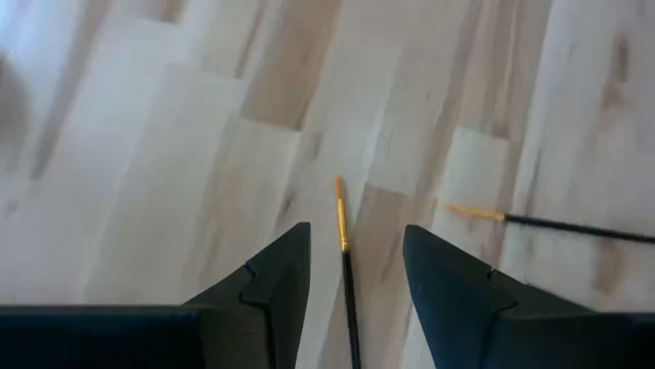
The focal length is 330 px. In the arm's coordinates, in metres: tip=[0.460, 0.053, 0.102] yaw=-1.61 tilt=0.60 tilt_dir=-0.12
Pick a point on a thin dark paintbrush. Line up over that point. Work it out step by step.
Thin dark paintbrush: pixel (347, 269)
Going straight down, the gripper lands at: (340, 256)
Gap right in the image: about 0.004 m
Gap up in the image: about -0.007 m
Image right, in the arm's axes = (cos(yaw), sin(yaw)) = (cos(-1.61), sin(-1.61)) = (-0.039, -0.999)
Image up, in the arm's axes = (-sin(yaw), cos(yaw)) = (0.999, -0.039)
Move = gap right * image right + gap up * image up = 0.004 * (-0.039, -0.999) + (-0.007) * (0.999, -0.039) = (-0.007, -0.004) m
New position = tip + move = (0.460, 0.053) + (-0.007, -0.004) = (0.453, 0.049) m
Distance to move = sqrt((-0.007)^2 + (-0.004)^2) = 0.008 m
Lined up before moving (within 0.02 m)? 0.008 < 0.02, so yes
